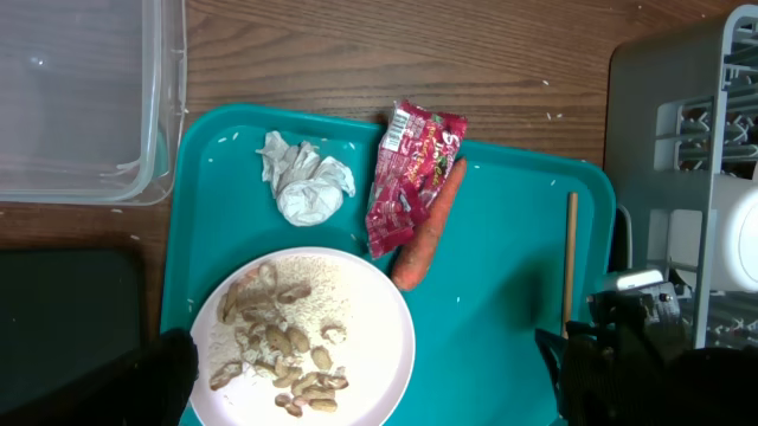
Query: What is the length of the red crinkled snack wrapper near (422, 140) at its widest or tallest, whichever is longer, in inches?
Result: About 5.0 in.
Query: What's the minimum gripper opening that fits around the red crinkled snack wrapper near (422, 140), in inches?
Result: Approximately 2.2 in.
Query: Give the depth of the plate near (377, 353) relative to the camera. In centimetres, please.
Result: The camera is 34.3 cm from the plate near (377, 353).
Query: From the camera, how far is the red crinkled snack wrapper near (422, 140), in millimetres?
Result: Close to 318 mm.
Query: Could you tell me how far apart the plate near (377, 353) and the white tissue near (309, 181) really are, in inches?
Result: Roughly 6.5 in.
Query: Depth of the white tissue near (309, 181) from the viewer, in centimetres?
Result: Its depth is about 29.8 cm.
